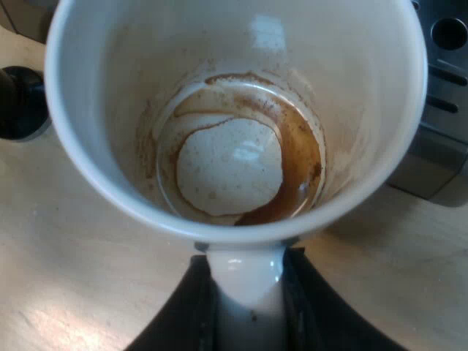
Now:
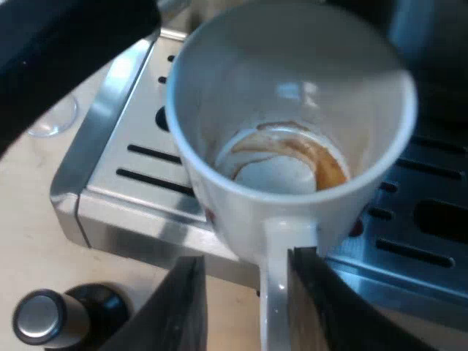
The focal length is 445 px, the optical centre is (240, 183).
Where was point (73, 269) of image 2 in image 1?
[7, 56]
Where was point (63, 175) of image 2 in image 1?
out of view
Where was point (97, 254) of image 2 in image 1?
[29, 46]
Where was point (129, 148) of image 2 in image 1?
out of view
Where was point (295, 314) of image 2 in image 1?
on the gripper
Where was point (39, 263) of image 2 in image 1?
out of view
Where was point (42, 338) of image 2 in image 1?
out of view
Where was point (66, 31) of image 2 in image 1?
out of view
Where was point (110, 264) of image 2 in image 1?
[39, 55]
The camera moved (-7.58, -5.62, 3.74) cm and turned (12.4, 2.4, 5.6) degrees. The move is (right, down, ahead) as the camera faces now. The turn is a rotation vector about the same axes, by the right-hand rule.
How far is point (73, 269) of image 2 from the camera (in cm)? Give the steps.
Same point in image 1: (7, 56)
Lens distortion: small
Without the rotation = (7, 56) rotated by (-12.4, -2.4, -5.6) degrees = (-16, 177)
Disparity in y = 177 - 269 = -92 px
Pixels from centre = 177 - 183 = -6 px
Depth = (focal length × move down - pixels from centre × move ahead) / disparity = (445 × (-5.62) - (-6) × 3.74) / (-92) = (-2500.9 - (-22.44)) / (-92) = -2478.46 / (-92) = 26.9 cm
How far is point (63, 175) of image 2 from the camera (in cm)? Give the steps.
Same point in image 1: out of view, so can't triangulate
Depth ≈ 24.3 cm
